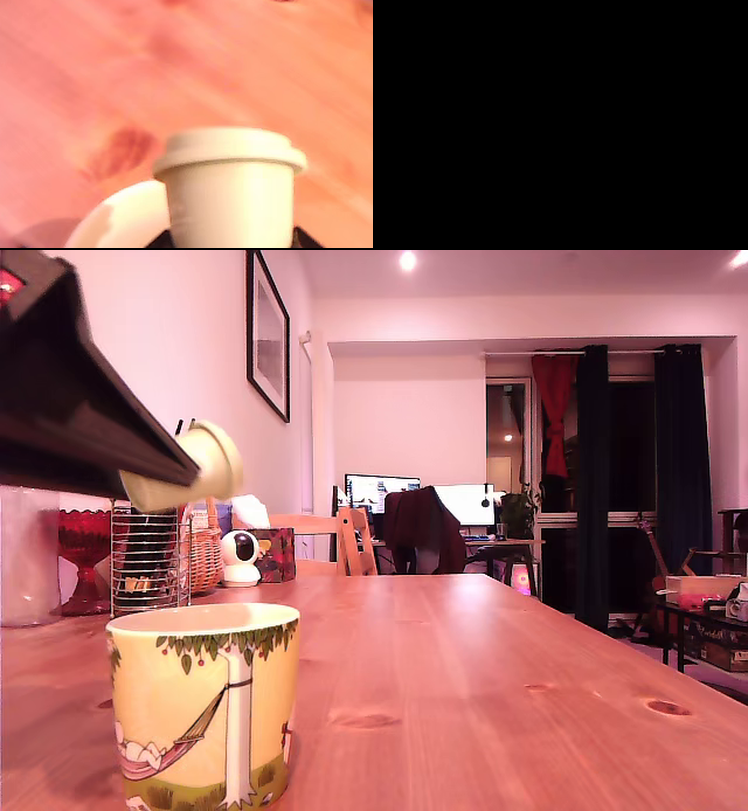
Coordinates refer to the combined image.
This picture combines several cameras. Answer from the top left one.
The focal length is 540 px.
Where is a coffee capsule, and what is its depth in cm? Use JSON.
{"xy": [232, 235], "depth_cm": 11.3}
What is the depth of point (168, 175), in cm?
12.2
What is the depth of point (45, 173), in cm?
28.7
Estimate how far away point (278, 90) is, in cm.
35.8
